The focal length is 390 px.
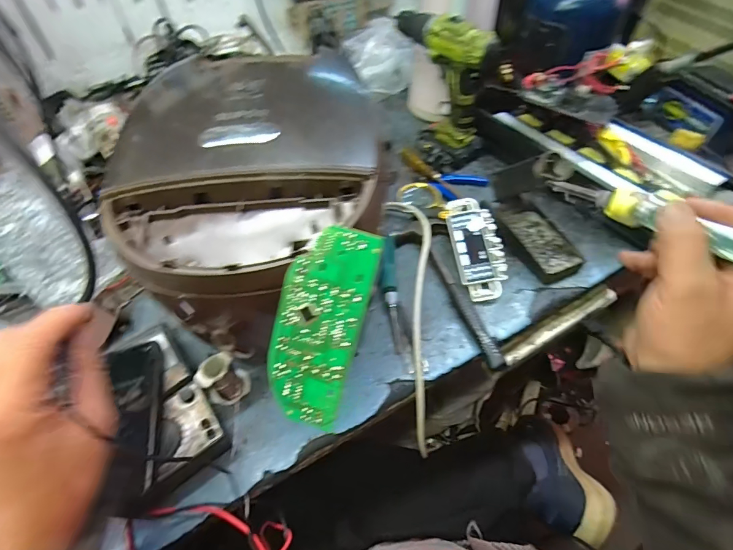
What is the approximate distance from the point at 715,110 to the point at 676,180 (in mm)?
210

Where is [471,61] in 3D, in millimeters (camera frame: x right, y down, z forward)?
(156, -319, 587)

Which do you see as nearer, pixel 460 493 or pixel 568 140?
pixel 460 493

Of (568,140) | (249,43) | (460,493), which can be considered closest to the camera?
(460,493)

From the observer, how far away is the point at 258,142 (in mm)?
336

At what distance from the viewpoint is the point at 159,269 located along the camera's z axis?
294 millimetres

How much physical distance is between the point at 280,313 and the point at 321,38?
75.8 centimetres

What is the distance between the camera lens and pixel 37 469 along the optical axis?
0.22m

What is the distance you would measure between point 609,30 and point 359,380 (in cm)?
80.1

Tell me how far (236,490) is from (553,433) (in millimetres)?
573

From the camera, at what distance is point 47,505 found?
0.745ft

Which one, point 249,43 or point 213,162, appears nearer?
point 213,162

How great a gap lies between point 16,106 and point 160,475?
0.72m

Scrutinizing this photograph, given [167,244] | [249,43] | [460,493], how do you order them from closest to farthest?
[167,244]
[460,493]
[249,43]

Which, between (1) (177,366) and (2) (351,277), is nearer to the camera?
(2) (351,277)

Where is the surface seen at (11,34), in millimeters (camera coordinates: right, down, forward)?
(-594, -402, 660)

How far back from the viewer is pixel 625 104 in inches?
29.64

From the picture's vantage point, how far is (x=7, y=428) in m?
0.21

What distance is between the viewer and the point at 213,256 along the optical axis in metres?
0.33

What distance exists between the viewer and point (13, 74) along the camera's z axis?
67.7 centimetres

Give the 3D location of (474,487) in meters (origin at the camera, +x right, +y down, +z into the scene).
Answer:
(0.160, 0.314, 0.585)

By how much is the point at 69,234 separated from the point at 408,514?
584 mm

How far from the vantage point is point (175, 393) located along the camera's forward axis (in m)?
0.41
